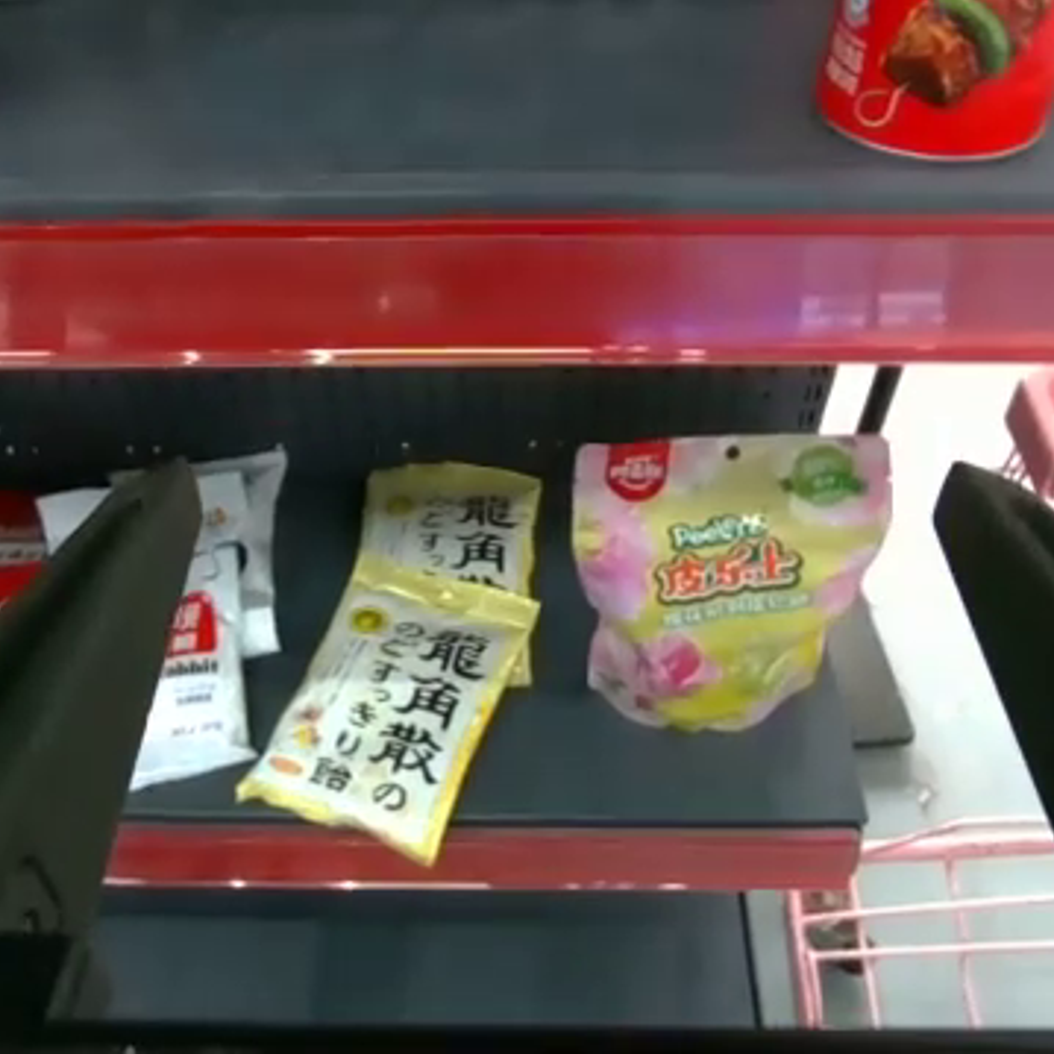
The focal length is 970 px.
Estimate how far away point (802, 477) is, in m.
0.521
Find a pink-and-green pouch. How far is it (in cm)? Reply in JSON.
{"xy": [732, 571], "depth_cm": 53.6}
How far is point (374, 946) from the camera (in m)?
0.918
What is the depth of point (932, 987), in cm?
97.2
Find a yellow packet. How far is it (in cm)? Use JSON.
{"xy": [391, 688], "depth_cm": 61.6}
